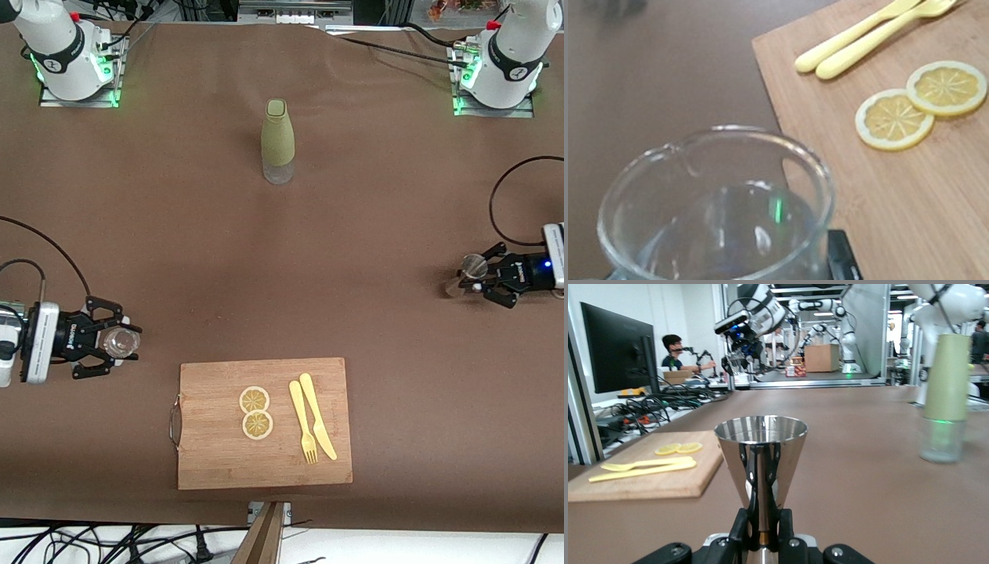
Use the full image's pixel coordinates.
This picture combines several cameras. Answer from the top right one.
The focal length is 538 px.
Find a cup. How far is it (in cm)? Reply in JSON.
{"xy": [716, 247], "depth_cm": 15.5}
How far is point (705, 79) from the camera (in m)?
0.550
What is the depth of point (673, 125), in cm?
51.2
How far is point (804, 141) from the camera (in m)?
0.411
